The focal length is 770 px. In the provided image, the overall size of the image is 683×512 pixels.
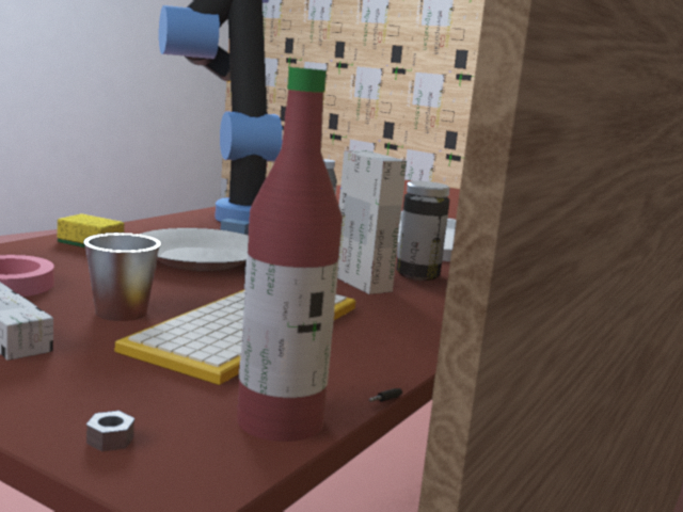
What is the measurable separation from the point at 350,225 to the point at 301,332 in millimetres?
489

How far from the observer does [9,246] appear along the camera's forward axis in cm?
113.4

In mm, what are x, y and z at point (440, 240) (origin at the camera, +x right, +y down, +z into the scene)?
(146, -23, 1151)

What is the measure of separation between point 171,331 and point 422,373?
0.268 metres

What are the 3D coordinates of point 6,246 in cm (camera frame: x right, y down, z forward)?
(-49.4, -1.3, 113.3)

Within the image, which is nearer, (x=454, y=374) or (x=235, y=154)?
(x=454, y=374)

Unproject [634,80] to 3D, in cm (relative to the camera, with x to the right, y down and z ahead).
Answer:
(19.2, -11.5, 51.2)

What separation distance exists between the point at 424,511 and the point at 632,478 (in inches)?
27.16

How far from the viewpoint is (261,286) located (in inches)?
24.20

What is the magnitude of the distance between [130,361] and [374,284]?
1.303 feet

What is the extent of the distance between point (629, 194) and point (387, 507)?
1314mm

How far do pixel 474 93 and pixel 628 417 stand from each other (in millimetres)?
598

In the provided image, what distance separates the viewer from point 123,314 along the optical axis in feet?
2.872

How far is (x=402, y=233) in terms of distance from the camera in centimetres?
116.0

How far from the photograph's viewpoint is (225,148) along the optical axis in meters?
1.396

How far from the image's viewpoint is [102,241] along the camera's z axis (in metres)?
0.908

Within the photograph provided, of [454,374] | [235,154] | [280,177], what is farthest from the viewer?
[235,154]

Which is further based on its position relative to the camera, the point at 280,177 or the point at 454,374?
the point at 280,177

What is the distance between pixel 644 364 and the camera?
846 mm

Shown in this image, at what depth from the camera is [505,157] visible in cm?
33.3

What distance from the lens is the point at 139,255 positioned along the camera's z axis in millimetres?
856

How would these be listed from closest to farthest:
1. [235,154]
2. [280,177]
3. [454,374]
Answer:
1. [454,374]
2. [280,177]
3. [235,154]
